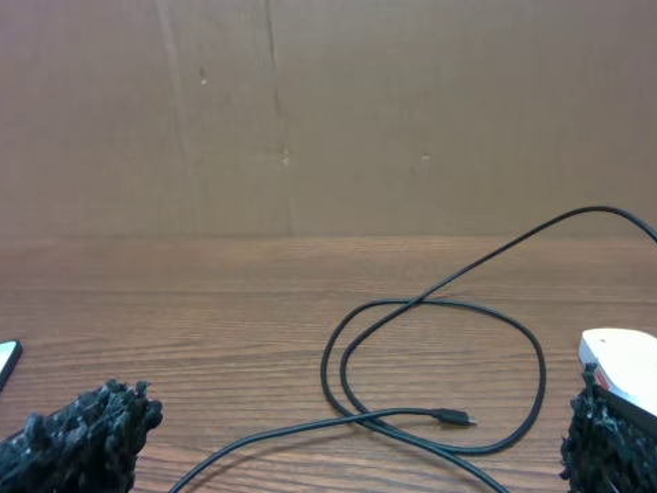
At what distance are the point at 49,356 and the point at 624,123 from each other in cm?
68.5

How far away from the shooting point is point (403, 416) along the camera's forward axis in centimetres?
33.1

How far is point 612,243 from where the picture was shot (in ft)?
1.80

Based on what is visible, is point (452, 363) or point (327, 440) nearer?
point (327, 440)

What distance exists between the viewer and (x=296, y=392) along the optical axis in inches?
14.43

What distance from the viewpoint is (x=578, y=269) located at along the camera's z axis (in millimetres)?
500

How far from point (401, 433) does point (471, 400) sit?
6.6cm

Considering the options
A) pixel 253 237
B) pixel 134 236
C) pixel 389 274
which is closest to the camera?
pixel 389 274

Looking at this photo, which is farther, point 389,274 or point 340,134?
point 340,134

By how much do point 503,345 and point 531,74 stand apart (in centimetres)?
33.5

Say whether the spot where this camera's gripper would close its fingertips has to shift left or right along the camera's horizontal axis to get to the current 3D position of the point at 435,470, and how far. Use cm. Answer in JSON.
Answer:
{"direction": "right", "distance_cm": 6.4}

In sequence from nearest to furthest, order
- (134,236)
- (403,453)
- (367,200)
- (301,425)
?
(403,453), (301,425), (367,200), (134,236)

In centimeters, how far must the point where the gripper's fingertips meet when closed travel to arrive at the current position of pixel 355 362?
30.6

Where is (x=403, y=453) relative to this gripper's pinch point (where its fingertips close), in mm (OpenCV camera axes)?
(44, 107, 206)

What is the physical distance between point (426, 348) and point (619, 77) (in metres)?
0.40

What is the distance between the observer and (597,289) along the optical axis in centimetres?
45.8

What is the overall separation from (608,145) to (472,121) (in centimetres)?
17.3

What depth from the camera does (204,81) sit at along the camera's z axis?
599mm

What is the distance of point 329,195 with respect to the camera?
2.064ft

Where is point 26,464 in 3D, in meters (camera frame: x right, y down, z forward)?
(-0.043, 0.031, 0.066)

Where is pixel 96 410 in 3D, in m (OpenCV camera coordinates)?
(-0.041, 0.029, 0.082)

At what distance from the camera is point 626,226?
56.2cm

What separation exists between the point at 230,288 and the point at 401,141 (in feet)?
0.94

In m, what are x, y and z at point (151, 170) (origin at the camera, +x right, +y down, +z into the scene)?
(-0.257, -0.111, 0.667)

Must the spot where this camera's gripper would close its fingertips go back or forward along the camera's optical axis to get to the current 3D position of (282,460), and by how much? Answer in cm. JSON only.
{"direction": "forward", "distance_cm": 21.2}

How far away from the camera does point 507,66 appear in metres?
0.52

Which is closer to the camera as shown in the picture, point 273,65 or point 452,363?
point 452,363
